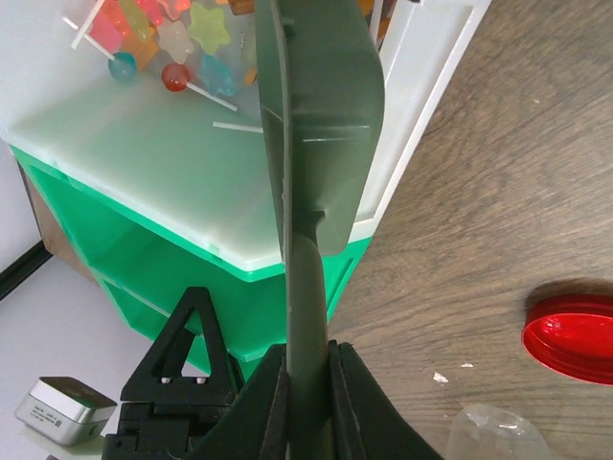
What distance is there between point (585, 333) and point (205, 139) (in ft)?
0.747

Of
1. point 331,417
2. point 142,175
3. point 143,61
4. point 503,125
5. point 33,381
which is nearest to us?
point 331,417

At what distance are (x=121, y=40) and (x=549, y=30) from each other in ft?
0.628

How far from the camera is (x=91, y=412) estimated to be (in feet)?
0.737

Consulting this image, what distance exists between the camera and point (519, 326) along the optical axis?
0.742ft

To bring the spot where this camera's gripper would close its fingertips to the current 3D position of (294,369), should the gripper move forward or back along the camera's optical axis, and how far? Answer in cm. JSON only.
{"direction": "back", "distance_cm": 2.0}

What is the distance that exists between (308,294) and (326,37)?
0.192ft

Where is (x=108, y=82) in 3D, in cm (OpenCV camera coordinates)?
(-10.5, -7.9, 19.8)

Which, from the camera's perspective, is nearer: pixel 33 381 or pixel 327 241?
pixel 327 241

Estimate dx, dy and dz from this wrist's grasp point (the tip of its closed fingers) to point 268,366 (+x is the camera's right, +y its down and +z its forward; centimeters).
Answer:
(-0.9, -0.6, -1.8)

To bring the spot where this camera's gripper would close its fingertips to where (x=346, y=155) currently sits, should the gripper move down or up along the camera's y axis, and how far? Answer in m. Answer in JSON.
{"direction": "up", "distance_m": 0.053}

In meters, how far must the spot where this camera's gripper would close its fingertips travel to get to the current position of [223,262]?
0.087

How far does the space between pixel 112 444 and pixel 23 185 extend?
0.481 metres

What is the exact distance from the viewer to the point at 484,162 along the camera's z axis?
0.162 metres

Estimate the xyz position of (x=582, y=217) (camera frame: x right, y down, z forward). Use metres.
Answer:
(0.120, -0.006, 0.159)

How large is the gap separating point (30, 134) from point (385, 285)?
22.2 cm

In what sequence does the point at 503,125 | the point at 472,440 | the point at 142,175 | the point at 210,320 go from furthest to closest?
the point at 472,440 > the point at 210,320 > the point at 142,175 > the point at 503,125

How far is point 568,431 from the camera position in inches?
11.25

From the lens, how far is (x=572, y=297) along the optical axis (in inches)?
7.42

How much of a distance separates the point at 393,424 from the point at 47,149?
0.192 m

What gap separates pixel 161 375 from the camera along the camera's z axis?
232 mm

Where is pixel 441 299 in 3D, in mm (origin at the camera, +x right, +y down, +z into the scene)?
(89, 45, 243)

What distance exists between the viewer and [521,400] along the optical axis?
28.4cm

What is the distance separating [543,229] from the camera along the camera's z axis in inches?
6.78

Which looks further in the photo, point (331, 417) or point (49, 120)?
point (49, 120)

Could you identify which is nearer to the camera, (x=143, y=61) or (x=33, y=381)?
(x=143, y=61)

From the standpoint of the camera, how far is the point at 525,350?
9.45 inches
